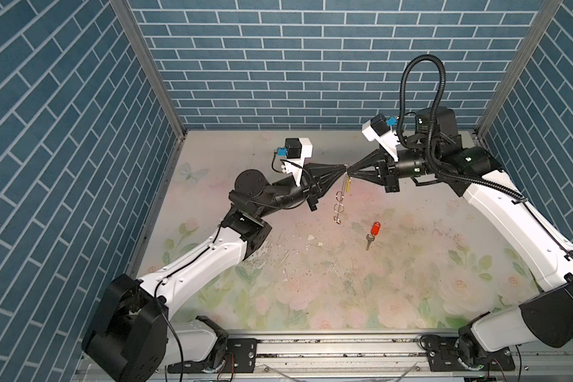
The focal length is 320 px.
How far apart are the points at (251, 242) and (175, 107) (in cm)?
79.6
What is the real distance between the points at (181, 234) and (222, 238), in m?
0.481
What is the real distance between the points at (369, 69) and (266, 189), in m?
0.662
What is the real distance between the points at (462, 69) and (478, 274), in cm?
65.1
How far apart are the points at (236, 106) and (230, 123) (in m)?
0.109
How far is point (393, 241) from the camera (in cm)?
94.6
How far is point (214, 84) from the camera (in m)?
1.107
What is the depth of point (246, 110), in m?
1.202
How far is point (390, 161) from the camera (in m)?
0.603
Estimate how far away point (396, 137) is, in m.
0.611
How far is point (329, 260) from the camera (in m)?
0.910
